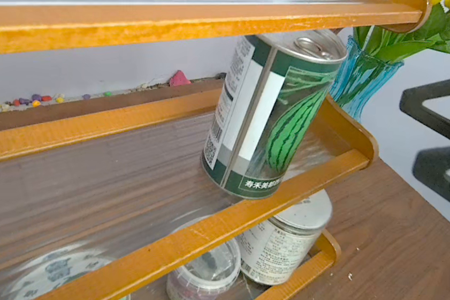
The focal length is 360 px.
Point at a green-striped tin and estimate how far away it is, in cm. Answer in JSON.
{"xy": [284, 66], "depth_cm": 22.4}
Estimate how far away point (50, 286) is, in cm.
20.6
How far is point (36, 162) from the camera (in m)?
0.262
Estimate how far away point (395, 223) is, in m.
0.580
